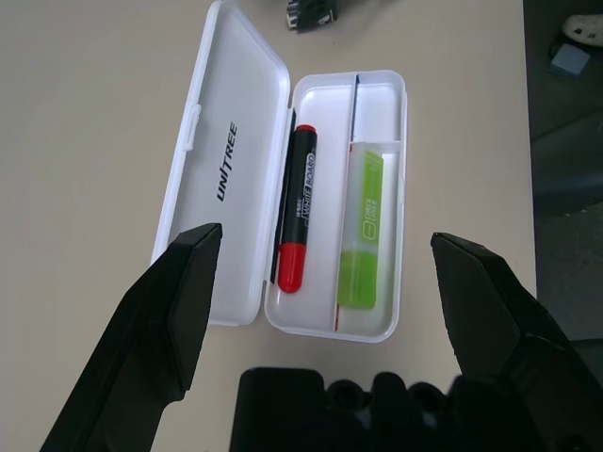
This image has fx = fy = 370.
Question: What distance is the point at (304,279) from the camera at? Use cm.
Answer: It's 25.8cm away.

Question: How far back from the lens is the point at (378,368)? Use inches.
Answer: The point at (378,368) sits about 9.2in away.

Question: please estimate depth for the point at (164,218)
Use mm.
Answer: It's roughly 188mm from the lens.

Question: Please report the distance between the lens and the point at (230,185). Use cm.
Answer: The camera is 24.1cm from the point at (230,185).

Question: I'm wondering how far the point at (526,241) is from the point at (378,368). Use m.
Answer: About 0.124m, straight-line.

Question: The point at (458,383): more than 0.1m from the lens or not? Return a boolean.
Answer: False

